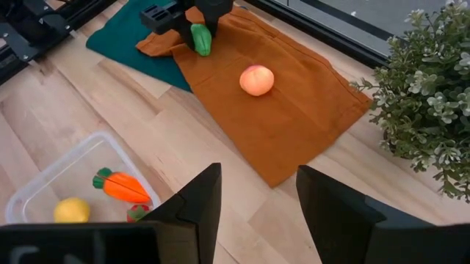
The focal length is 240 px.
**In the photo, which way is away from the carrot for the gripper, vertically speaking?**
up

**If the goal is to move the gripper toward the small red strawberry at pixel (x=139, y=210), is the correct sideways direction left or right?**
left

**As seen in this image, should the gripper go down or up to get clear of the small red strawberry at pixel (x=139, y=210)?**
up

